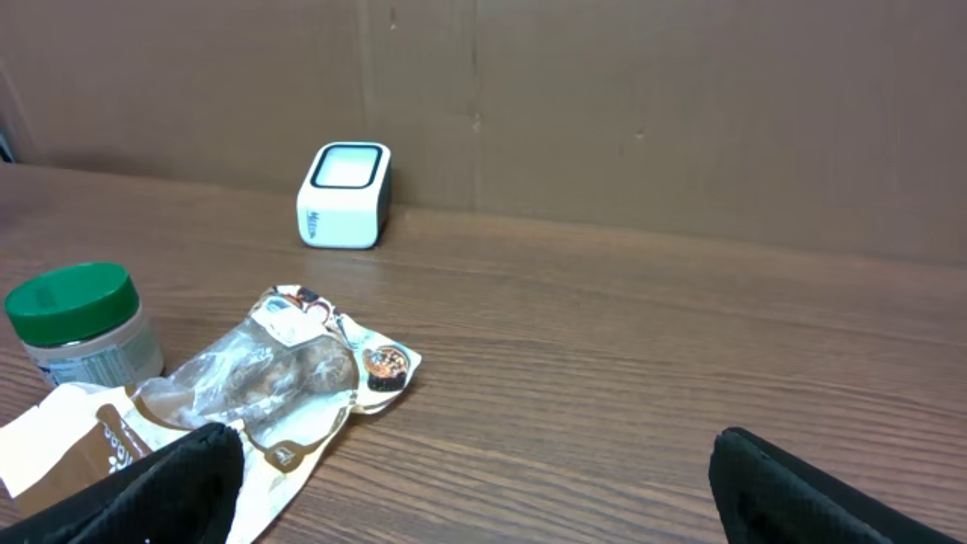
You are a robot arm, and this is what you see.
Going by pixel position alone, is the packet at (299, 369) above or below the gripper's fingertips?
Above.
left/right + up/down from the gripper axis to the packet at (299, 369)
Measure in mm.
Left by 121 mm / down by 126 mm.
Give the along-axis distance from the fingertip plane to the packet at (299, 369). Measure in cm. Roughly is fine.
20 cm.
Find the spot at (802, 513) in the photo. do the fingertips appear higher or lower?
Higher.
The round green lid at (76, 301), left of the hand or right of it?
Left.
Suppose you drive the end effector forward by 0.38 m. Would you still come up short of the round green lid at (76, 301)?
No.
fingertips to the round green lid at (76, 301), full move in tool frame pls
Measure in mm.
Left by 251 mm / down by 71 mm / forward by 192 mm.
